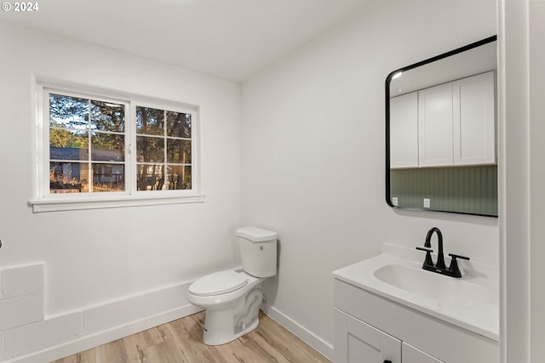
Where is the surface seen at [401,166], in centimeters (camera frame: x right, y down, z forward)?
(73, -9, 148)

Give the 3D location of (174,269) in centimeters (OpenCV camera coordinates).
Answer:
(-93, 84, 246)

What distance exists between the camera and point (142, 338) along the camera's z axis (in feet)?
7.02

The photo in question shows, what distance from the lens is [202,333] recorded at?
220 centimetres

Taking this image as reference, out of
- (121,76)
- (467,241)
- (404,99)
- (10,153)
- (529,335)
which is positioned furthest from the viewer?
(121,76)

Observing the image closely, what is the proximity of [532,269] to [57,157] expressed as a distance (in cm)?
269

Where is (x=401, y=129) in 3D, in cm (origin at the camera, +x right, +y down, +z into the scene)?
(73, -29, 147)

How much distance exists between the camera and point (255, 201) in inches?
105

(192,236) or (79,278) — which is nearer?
(79,278)

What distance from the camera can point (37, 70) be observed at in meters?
1.87

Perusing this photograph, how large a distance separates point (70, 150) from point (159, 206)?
0.82 metres

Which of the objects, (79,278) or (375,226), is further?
(79,278)

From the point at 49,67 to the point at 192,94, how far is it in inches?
42.0

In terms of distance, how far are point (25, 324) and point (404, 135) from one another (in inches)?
110

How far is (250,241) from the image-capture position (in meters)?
2.34

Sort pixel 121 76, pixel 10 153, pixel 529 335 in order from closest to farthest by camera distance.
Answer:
pixel 529 335
pixel 10 153
pixel 121 76

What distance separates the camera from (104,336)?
6.80 ft

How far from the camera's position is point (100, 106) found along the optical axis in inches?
88.1

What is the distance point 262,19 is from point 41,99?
1769 millimetres

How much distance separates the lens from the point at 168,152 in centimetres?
259

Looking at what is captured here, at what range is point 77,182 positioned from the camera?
2.14 metres

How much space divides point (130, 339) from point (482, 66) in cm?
294
